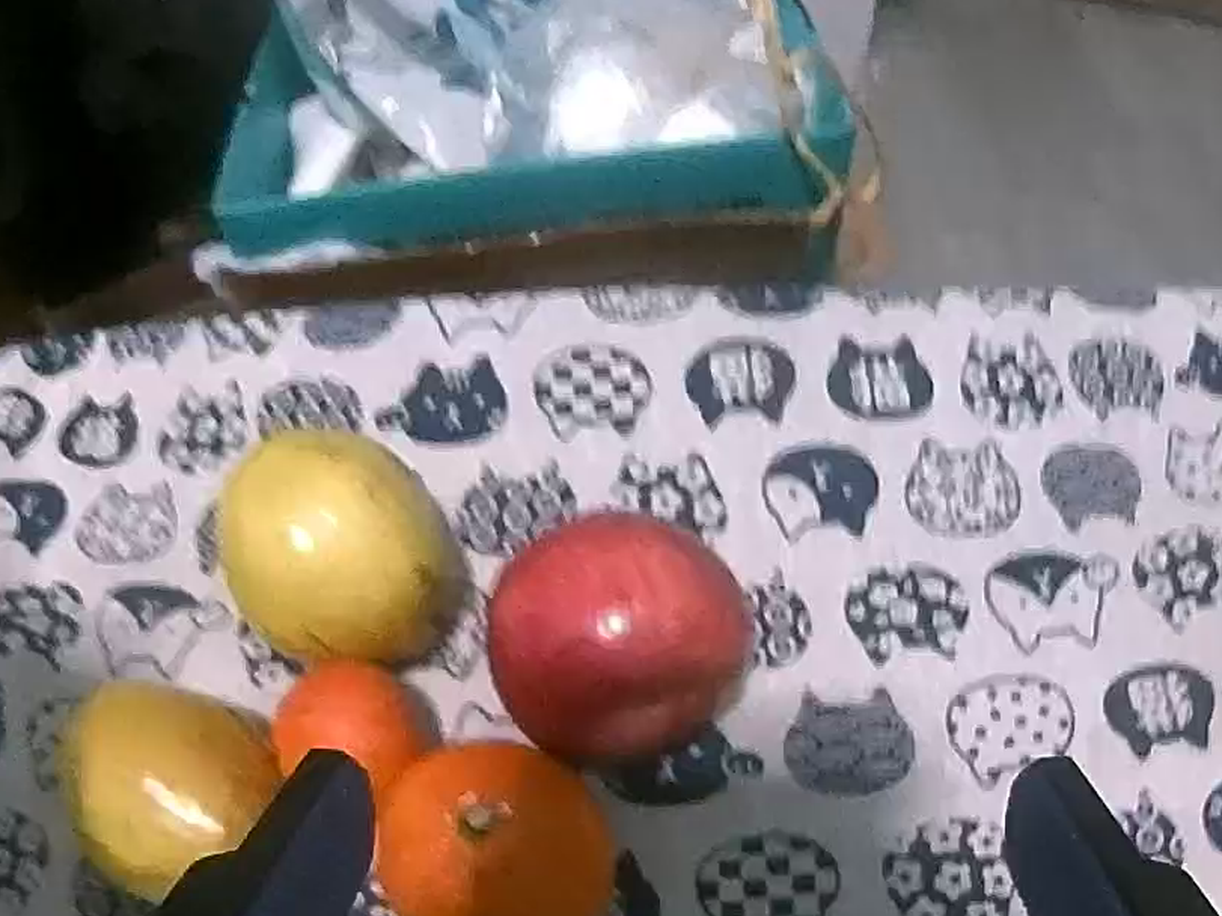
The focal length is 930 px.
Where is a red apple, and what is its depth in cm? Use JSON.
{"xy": [617, 627], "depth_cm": 22.6}
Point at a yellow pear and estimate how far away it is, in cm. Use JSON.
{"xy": [172, 776], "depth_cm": 20.8}
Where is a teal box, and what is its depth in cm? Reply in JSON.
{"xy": [650, 186], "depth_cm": 46.2}
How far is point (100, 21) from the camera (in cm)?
48.8
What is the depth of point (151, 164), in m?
0.64
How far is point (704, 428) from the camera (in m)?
0.33
